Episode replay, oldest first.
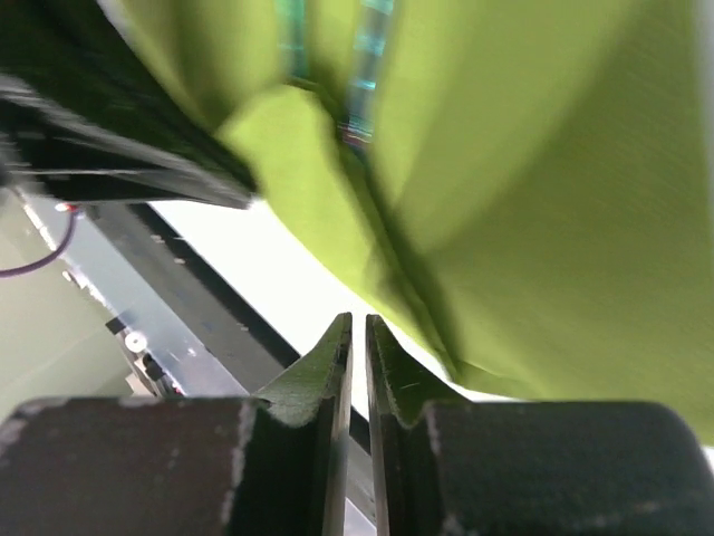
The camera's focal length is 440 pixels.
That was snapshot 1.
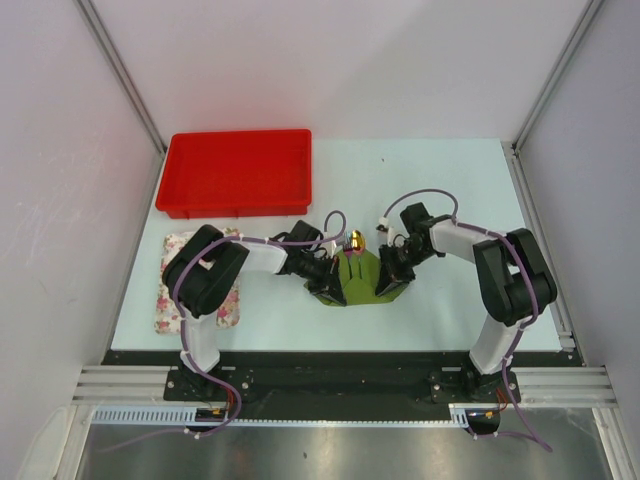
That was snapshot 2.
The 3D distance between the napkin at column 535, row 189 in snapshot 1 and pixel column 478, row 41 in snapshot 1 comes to 35 mm.
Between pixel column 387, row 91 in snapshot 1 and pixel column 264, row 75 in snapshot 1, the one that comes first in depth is pixel column 387, row 91 in snapshot 1.
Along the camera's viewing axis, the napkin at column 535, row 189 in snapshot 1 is 103 mm out.
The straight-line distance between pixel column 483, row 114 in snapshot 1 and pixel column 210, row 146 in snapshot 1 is 108 mm.
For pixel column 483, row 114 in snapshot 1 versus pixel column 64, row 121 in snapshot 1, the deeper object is pixel column 64, row 121 in snapshot 1.
